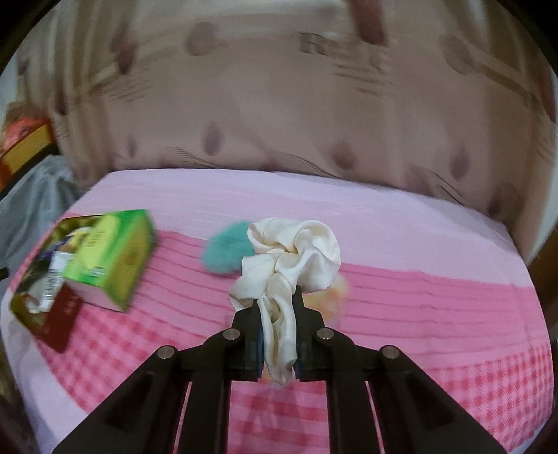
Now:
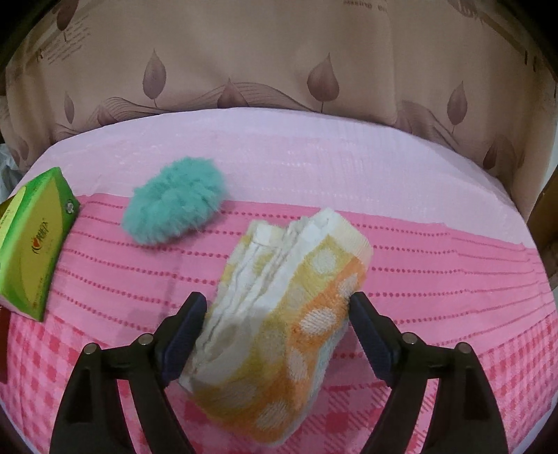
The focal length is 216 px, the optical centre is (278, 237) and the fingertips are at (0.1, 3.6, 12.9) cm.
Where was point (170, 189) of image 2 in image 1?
[235, 241]
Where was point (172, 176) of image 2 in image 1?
[238, 233]
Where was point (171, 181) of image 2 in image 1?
[238, 237]
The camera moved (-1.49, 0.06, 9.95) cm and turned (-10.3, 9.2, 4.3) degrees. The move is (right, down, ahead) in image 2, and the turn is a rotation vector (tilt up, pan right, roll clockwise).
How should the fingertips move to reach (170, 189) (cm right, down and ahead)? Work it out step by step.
Same point in image 1: (235, 241)
Lens distortion: too large to triangulate
Estimated depth ≈ 13.7 cm
Right of the camera ≈ -7.7 cm
Down from the camera ≈ -3.4 cm
Offset = (right, down, depth) - fingertips = (-7.7, -3.4, 13.7) - (0.1, 3.6, 12.9) = (-7.8, -7.0, 0.8) cm
Would closing now pinch that exact spot? no
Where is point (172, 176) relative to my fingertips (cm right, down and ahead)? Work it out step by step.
Same point in image 1: (238, 233)
Lens distortion: too large to triangulate
Estimated depth ≈ 14.4 cm
Right of the camera ≈ -8.0 cm
Down from the camera ≈ -4.6 cm
Offset = (right, down, depth) - fingertips = (-8.0, -4.6, 14.4) - (0.1, 3.6, 12.9) = (-8.1, -8.2, 1.5) cm
Would closing now pinch that exact spot? no
